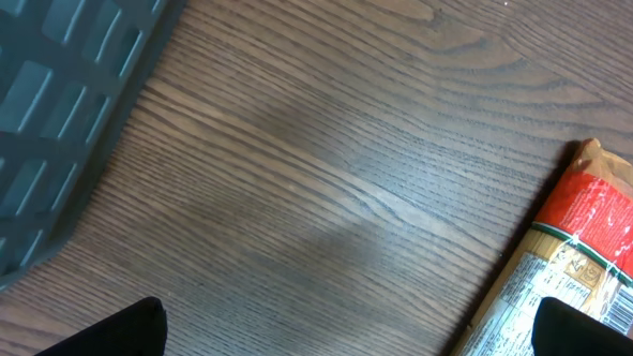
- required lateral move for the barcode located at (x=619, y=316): right
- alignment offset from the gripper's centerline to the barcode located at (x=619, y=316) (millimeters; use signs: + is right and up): (166, -85)
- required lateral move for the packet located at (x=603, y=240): right
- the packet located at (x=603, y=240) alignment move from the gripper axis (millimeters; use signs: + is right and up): (154, -43)
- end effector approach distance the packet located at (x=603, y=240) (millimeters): 101
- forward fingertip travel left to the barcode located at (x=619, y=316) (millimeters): 83
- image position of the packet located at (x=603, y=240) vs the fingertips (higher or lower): higher
